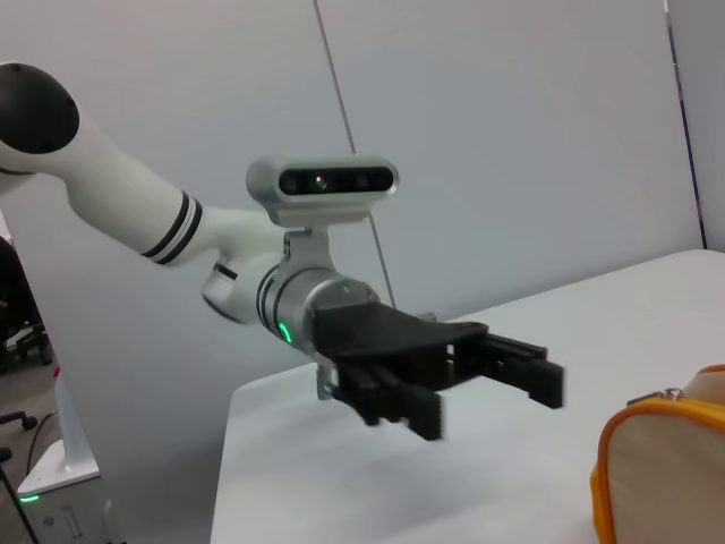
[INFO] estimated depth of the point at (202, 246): 54.9 centimeters
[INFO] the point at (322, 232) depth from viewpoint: 51.9 centimeters
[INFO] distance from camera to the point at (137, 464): 84.5 centimeters
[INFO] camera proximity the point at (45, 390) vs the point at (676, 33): the point at (676, 33)
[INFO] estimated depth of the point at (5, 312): 323.2 centimeters
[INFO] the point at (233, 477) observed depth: 56.9 centimeters
